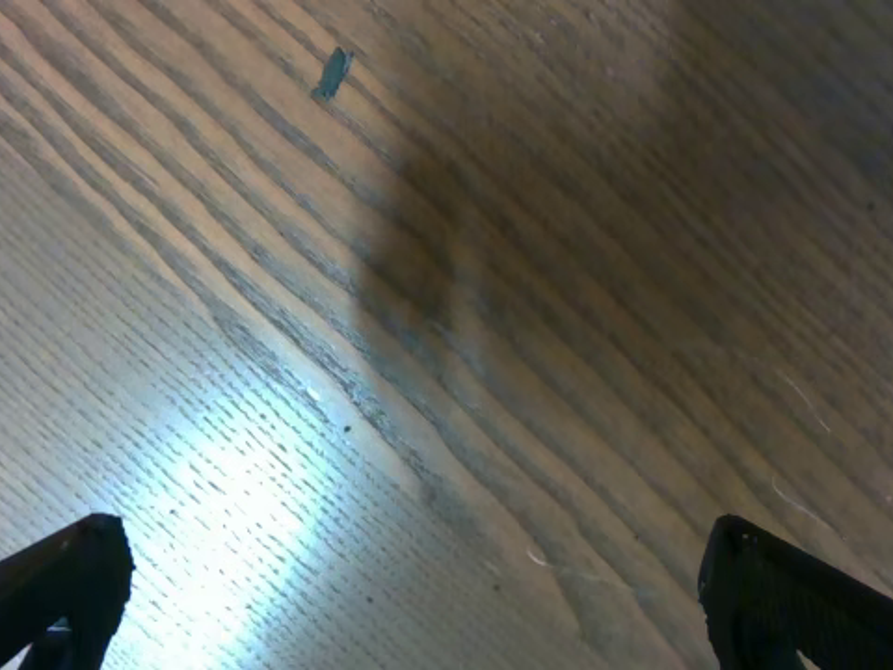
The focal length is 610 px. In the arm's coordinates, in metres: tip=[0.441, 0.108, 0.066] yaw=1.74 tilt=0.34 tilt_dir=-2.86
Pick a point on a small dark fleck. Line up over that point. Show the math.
Small dark fleck: pixel (335, 67)
Where the gripper would land: (411, 419)
Gap right in the image ≈ -0.022 m
Gap up in the image ≈ 0.097 m
Image right, in the arm's axes = (cos(yaw), sin(yaw)) = (cos(1.74), sin(1.74)) = (-0.168, 0.986)
Image up, in the arm's axes = (-sin(yaw), cos(yaw)) = (-0.986, -0.168)
Move = gap right × image right + gap up × image up = -0.022 × (-0.168, 0.986) + 0.097 × (-0.986, -0.168) = (-0.092, -0.038) m
Goal = tip + move = (0.441, 0.108) + (-0.092, -0.038) = (0.349, 0.070) m
Length of the move = √((-0.092)² + (-0.038)²) = 0.100 m
Lined up already (within 0.02 m)? 0.100 ≥ 0.02, so no
